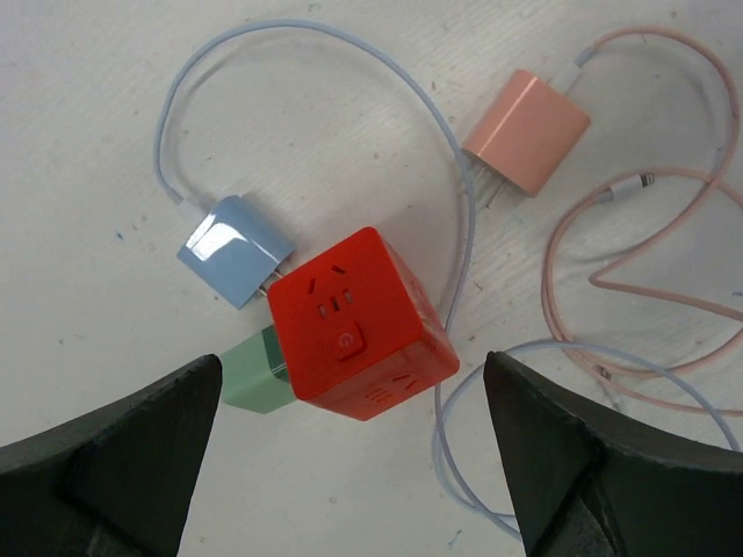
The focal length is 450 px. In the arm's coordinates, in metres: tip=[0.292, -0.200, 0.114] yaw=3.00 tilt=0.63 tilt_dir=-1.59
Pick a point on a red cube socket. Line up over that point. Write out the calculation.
Red cube socket: at (362, 337)
Going straight down, the gripper lands at: (363, 330)
Gap right in the image ~ 0.000 m
Gap up in the image ~ -0.003 m
Image right, in the arm's axes = (cos(yaw), sin(yaw)) = (cos(3.00), sin(3.00)) = (-0.990, 0.141)
Image up, in the arm's axes = (-sin(yaw), cos(yaw)) = (-0.141, -0.990)
Move = gap right * image right + gap up * image up = 0.000 * (-0.990, 0.141) + (-0.003) * (-0.141, -0.990) = (0.000, 0.003) m
New position = tip + move = (0.292, -0.200) + (0.000, 0.003) = (0.292, -0.197) m
Length of the move = sqrt(0.000**2 + 0.003**2) = 0.003 m
Lined up already (within 0.02 m)? 0.003 < 0.02, so yes
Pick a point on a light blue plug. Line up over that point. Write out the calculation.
Light blue plug: at (236, 248)
Going straight down, the gripper lands at: (363, 330)
Gap right in the image ~ -0.067 m
Gap up in the image ~ 0.024 m
Image right, in the arm's axes = (cos(yaw), sin(yaw)) = (cos(3.00), sin(3.00)) = (-0.990, 0.141)
Image up, in the arm's axes = (-sin(yaw), cos(yaw)) = (-0.141, -0.990)
Move = gap right * image right + gap up * image up = -0.067 * (-0.990, 0.141) + 0.024 * (-0.141, -0.990) = (0.063, -0.033) m
New position = tip + move = (0.292, -0.200) + (0.063, -0.033) = (0.355, -0.233) m
Length of the move = sqrt(0.063**2 + (-0.033)**2) = 0.071 m
Lined up already (within 0.02 m)? 0.071 >= 0.02, so no
